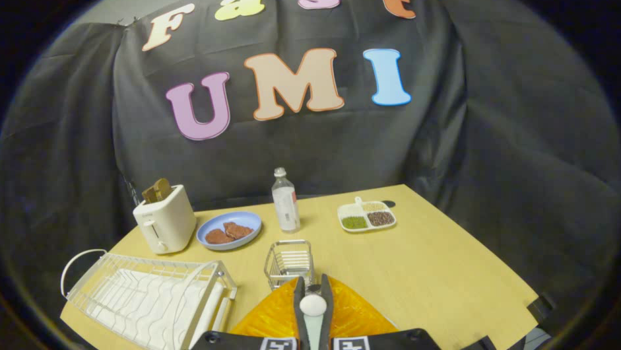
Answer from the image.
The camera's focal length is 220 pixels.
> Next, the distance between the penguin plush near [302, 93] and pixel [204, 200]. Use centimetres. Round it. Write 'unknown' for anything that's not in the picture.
unknown
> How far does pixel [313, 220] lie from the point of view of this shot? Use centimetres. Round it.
64 centimetres
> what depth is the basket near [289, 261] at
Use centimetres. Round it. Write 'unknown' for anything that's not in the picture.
43 centimetres
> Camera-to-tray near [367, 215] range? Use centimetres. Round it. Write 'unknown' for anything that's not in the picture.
61 centimetres
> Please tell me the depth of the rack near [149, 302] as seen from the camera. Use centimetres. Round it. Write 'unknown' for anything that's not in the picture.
30 centimetres
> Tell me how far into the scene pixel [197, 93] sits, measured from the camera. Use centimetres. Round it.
78 centimetres
